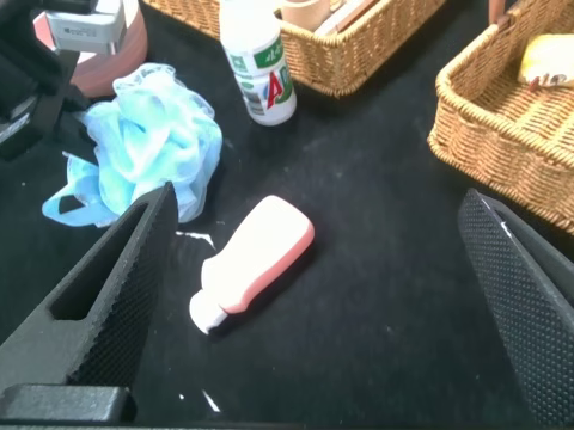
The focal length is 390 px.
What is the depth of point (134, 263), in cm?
9.2
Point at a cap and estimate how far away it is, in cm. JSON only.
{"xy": [208, 314], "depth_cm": 29.1}
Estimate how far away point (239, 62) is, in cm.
33.2
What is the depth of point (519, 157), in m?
0.269
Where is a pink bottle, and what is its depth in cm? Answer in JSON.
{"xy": [272, 239], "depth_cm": 30.3}
